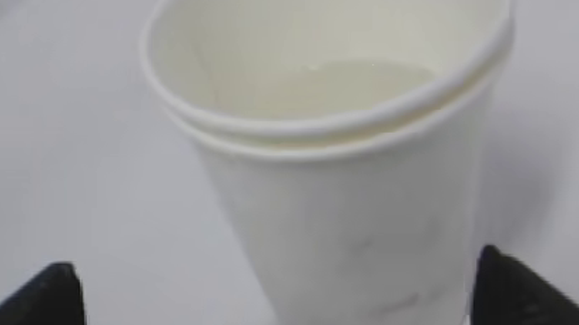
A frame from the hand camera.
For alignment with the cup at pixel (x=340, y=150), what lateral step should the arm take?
It comes to 0.4 inches to the right.

